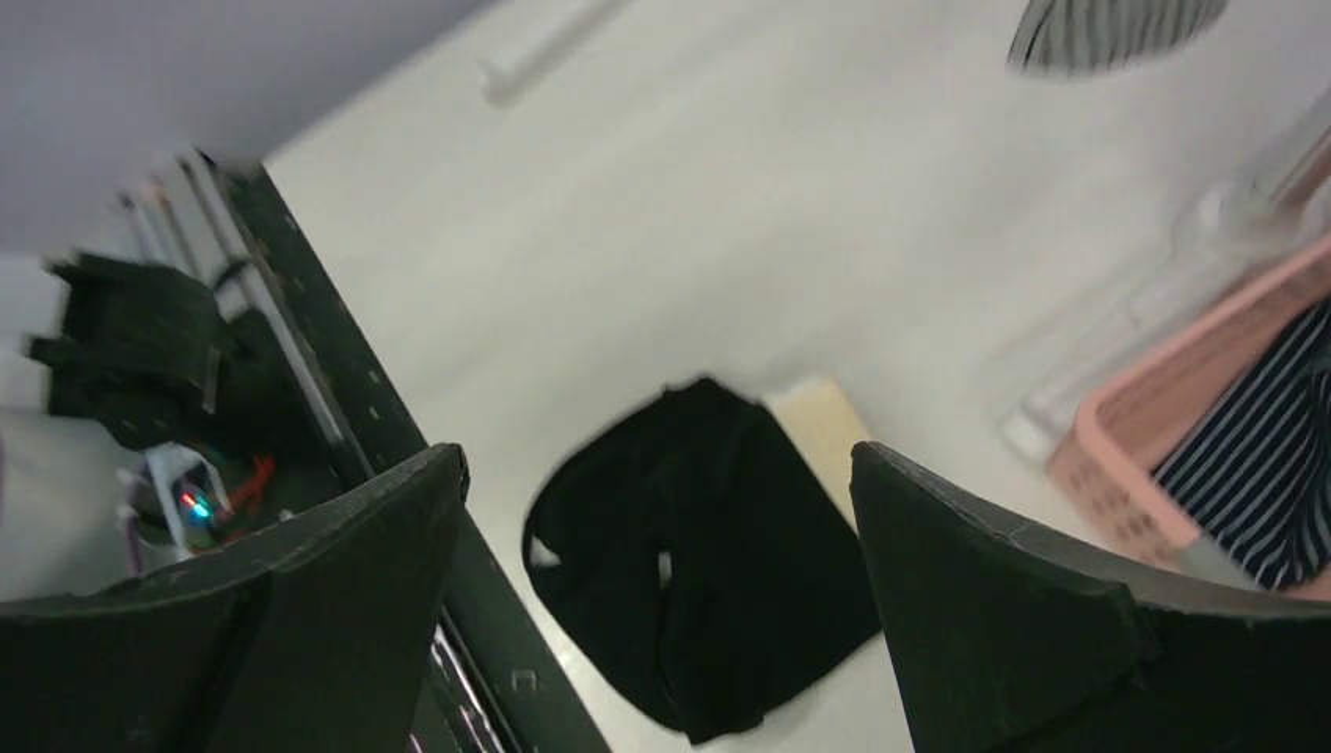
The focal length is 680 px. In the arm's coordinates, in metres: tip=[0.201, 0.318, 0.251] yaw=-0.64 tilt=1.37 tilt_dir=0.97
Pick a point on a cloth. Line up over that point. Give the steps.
Cloth: at (691, 545)
Where the gripper would land: (744, 606)
Gap right in the picture ≈ -0.025 m
Gap up in the picture ≈ 0.030 m
Picture right, in the arm's axes = (cos(yaw), sin(yaw)) = (cos(-0.64), sin(-0.64)) = (0.802, -0.597)
Picture up, in the arm's axes = (-sin(yaw), cos(yaw)) = (0.597, 0.802)
Move = gap right × picture right + gap up × picture up = -0.025 × (0.802, -0.597) + 0.030 × (0.597, 0.802) = (-0.002, 0.039) m
Target = tip + move = (0.201, 0.318) + (-0.002, 0.039) = (0.199, 0.357) m
Length of the move = √((-0.002)² + 0.039²) = 0.039 m
Lined up before moving (within 0.02 m)? 0.039 ≥ 0.02, so no
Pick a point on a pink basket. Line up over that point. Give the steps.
Pink basket: at (1121, 461)
Where the gripper would land: (744, 606)
Gap right in the picture ≈ 0.160 m
Gap up in the picture ≈ 0.040 m
Picture right, in the arm's axes = (cos(yaw), sin(yaw)) = (cos(-0.64), sin(-0.64)) = (0.802, -0.597)
Picture up, in the arm's axes = (-sin(yaw), cos(yaw)) = (0.597, 0.802)
Move = gap right × picture right + gap up × picture up = 0.160 × (0.802, -0.597) + 0.040 × (0.597, 0.802) = (0.152, -0.063) m
Target = tip + move = (0.201, 0.318) + (0.152, -0.063) = (0.353, 0.255) m
Length of the move = √(0.152² + (-0.063)²) = 0.165 m
Lined up before moving (within 0.02 m)? 0.165 ≥ 0.02, so no
